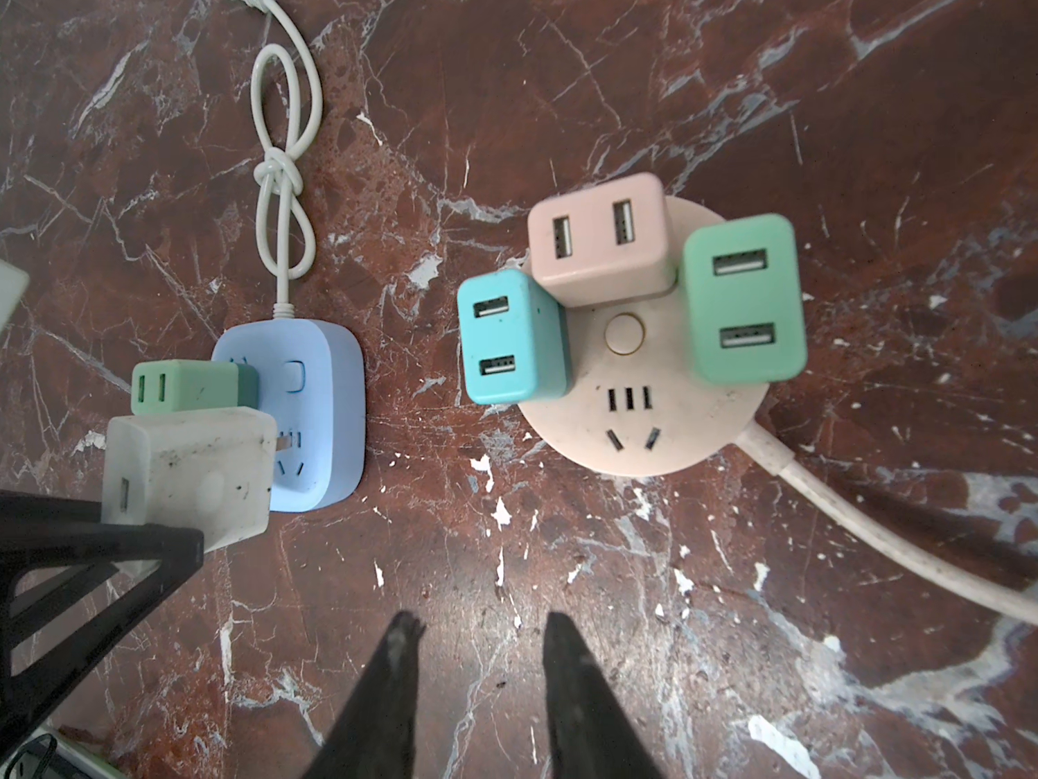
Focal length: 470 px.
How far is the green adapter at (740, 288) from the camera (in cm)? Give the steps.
Physical span ≈ 4.0 cm
Endpoints: (732, 221), (752, 382)
Apparent span = sqrt((752 - 732)^2 + (382 - 221)^2) = 162 px
Distance from the camera = focal length * physical span / apparent span = 470 * 4.0 / 162 = 11.6 cm
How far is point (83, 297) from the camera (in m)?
0.408
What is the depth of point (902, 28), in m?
0.168
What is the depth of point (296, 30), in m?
0.295
